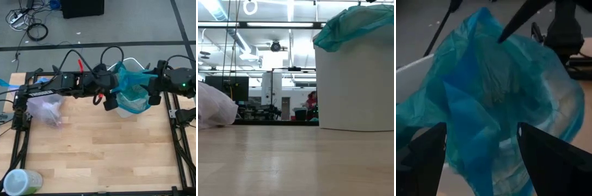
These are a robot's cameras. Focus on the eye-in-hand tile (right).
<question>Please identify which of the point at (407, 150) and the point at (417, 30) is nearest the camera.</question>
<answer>Should be the point at (407, 150).</answer>
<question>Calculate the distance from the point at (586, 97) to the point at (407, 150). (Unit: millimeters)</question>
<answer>approx 528 millimeters</answer>
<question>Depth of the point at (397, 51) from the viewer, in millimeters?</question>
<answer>That's 2163 millimeters.</answer>
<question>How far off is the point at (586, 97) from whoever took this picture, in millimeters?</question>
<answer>Depth: 511 millimeters.</answer>
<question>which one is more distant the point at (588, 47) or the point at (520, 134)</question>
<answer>That would be the point at (588, 47).</answer>
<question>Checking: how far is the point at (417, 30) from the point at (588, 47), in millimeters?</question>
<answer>Just about 2377 millimeters.</answer>
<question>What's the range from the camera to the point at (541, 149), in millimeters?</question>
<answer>The camera is 83 millimeters from the point at (541, 149).</answer>
